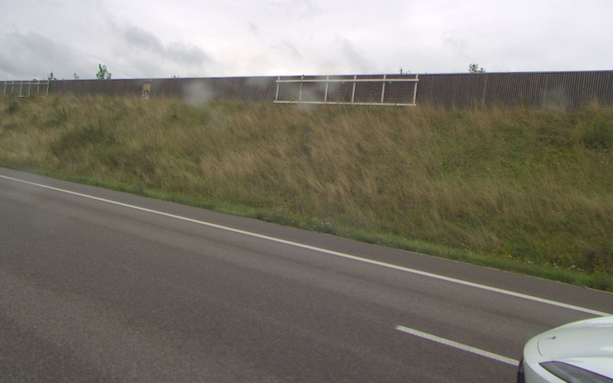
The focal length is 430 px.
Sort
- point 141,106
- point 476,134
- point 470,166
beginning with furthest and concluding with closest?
point 141,106 > point 476,134 > point 470,166

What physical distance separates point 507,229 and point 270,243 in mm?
9112

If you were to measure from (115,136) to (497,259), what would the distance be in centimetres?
2662

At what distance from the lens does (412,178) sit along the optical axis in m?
18.5

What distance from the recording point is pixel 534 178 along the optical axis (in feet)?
55.5

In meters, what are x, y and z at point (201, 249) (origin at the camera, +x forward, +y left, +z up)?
(8.30, 1.96, -1.05)

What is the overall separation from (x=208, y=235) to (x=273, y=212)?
6.37 metres

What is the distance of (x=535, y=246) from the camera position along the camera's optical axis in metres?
14.0

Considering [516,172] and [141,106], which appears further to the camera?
[141,106]

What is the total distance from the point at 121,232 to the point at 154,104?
28.8 meters

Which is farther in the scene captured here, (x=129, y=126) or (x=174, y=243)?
(x=129, y=126)

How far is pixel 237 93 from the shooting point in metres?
33.4

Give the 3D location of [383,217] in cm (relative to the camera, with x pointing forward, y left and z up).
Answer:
(1706, -306, -97)

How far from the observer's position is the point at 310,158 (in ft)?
73.3

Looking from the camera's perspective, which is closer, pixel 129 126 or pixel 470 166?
pixel 470 166

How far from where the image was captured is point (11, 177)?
19.2 meters

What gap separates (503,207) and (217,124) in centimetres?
1973

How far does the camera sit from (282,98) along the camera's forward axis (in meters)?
31.0

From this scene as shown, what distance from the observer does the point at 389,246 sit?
1299cm

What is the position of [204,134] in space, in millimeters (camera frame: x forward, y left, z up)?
(28548, 6637, 3584)

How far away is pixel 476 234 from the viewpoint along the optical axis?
1477cm

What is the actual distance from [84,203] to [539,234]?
14556 millimetres

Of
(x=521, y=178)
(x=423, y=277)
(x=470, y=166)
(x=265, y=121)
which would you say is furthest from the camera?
(x=265, y=121)
